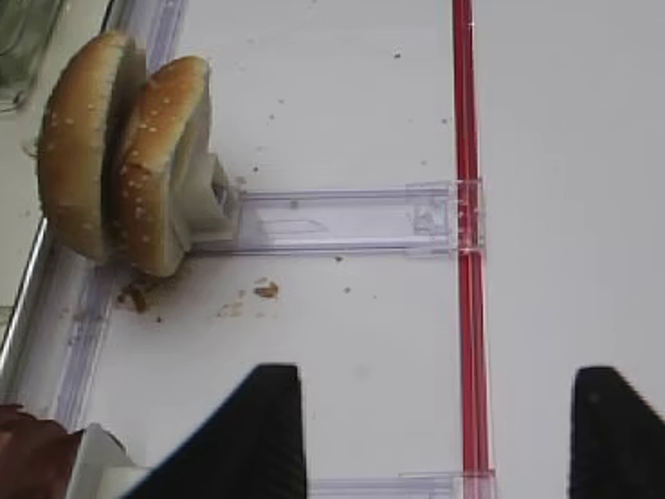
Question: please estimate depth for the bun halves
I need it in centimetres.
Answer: I'd estimate 31.4 cm.

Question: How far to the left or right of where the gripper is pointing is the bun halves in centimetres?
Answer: Roughly 11.0 cm left.

